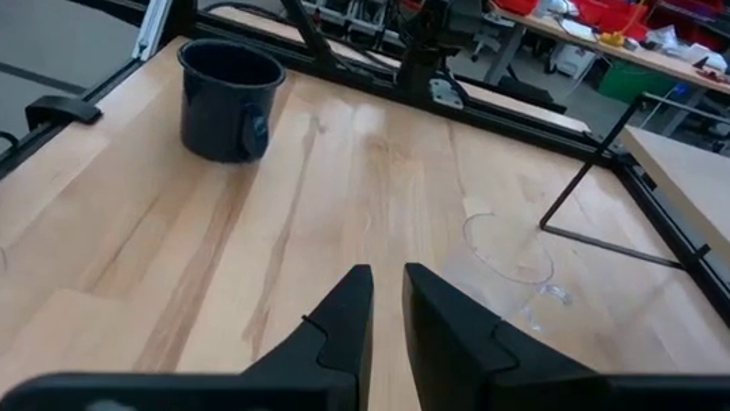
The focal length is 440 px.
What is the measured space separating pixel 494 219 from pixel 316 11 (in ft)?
6.413

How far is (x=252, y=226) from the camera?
14.93 inches

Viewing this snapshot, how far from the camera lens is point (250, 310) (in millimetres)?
315

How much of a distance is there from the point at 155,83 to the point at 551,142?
586 mm

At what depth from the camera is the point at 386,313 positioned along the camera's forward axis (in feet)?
1.164

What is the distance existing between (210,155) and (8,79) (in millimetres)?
1876

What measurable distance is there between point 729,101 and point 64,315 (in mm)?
4521

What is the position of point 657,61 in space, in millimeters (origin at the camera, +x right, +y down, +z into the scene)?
(1501, -738, 2319)

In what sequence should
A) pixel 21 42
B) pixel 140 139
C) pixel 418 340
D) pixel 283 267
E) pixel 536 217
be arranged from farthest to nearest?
pixel 21 42, pixel 536 217, pixel 140 139, pixel 283 267, pixel 418 340

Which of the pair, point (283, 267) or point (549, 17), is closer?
point (283, 267)

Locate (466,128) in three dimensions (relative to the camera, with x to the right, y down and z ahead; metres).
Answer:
(0.156, -0.118, 0.688)

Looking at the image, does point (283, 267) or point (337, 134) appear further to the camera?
point (337, 134)

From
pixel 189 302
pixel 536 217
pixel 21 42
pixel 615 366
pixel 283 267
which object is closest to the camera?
pixel 189 302

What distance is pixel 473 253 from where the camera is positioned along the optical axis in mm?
316

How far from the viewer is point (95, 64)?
199.5cm

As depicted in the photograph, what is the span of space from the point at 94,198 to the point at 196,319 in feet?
0.473

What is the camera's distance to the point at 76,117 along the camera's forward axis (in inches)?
16.03

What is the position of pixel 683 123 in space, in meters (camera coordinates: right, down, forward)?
(2.439, -0.631, 3.473)

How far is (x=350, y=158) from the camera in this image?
20.31 inches

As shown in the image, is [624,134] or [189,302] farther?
[624,134]

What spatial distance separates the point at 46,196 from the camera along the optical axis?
0.332m

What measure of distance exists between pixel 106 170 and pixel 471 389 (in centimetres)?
39.7

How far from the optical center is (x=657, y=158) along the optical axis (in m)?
0.395
